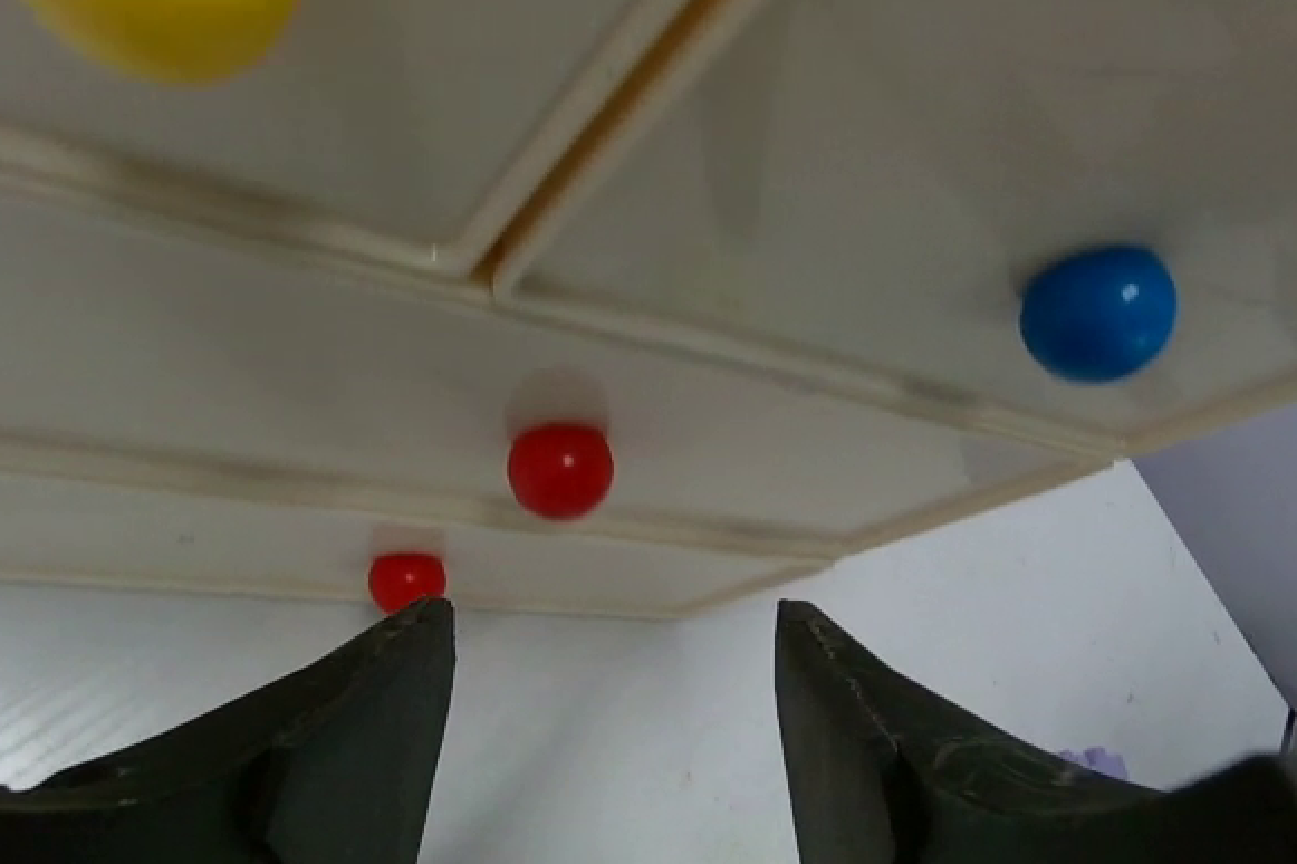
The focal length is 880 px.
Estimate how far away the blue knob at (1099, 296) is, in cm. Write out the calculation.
Physical size ≈ 1.8 cm
Edge pixels: (1099, 246), (1099, 382)
Size in the image = 382 - 246 = 136 px
Depth = focal length * physical size / size in the image = 880 * 1.8 / 136 = 11.6 cm
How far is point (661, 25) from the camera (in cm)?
7.5
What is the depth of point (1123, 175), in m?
0.098
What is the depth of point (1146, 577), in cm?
51.4
